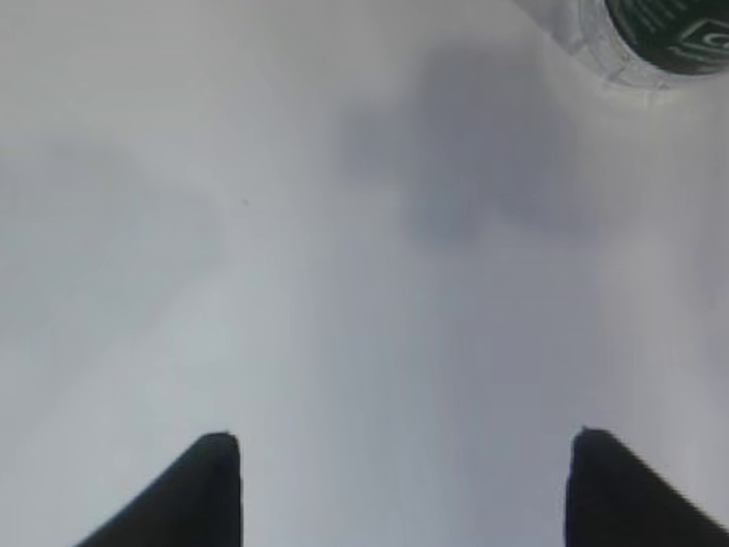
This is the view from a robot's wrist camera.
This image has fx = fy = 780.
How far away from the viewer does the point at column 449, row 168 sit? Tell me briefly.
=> I'd estimate 25.2 cm.
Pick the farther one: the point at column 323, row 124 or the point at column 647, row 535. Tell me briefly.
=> That's the point at column 323, row 124.
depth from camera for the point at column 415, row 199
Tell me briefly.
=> Close to 25.1 cm.
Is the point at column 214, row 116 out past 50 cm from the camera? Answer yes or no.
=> No
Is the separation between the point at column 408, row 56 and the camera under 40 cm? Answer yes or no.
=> Yes
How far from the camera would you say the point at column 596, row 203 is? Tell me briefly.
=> 25.5 cm from the camera.
